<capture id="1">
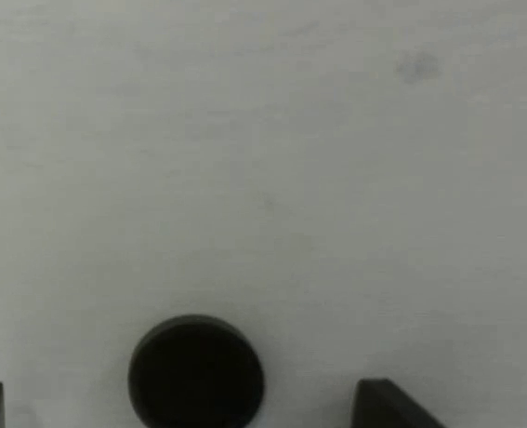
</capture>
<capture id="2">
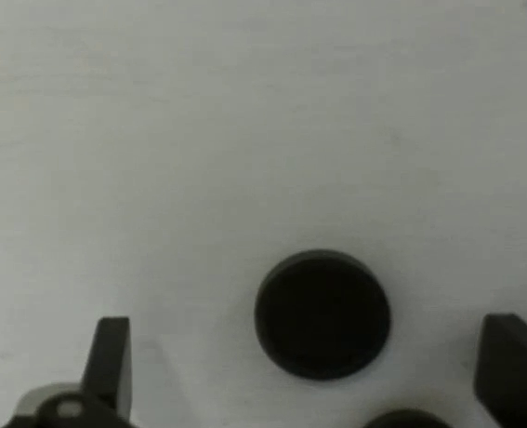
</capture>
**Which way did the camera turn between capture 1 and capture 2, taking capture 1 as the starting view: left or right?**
Left.

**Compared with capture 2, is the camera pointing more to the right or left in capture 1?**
Right.

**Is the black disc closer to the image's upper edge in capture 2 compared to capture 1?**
Yes.

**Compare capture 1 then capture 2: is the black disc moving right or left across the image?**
Right.

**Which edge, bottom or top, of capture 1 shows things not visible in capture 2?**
Top.

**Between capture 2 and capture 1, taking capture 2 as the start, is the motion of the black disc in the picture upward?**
No.

